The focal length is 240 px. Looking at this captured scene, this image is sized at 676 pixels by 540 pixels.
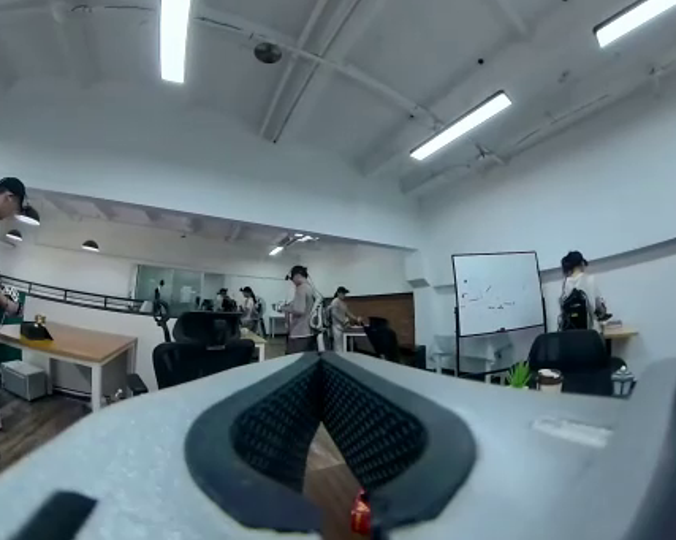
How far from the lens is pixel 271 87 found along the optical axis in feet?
6.936

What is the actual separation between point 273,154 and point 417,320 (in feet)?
11.425

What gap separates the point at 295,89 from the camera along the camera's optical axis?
2.099 metres

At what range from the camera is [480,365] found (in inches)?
102.99

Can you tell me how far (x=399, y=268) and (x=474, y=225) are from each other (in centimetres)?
163.7

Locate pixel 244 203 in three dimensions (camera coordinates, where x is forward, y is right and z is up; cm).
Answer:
(255.9, -108.1, 76.4)

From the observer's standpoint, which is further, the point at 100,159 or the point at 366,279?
the point at 366,279

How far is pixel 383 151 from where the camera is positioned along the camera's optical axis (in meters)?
3.151

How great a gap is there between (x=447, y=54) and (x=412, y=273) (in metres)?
3.160

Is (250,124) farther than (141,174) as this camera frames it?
Yes

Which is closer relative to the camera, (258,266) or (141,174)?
(141,174)

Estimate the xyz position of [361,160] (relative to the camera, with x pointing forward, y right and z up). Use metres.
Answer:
(3.510, 0.399, 1.705)

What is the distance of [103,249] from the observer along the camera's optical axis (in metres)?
3.930

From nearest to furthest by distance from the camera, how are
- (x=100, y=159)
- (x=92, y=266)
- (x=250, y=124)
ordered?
(x=100, y=159), (x=250, y=124), (x=92, y=266)

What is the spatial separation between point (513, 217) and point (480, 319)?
59.15 inches

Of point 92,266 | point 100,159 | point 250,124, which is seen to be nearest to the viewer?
point 100,159

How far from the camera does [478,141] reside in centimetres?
265.3

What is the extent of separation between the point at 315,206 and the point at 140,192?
2118mm

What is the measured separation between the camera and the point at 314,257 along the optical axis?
579.9 cm

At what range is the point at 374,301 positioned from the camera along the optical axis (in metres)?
5.073

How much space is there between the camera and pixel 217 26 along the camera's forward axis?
0.964 meters

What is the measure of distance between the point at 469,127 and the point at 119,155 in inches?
144.48

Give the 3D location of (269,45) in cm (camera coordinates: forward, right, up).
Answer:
(110.0, -40.8, 144.1)
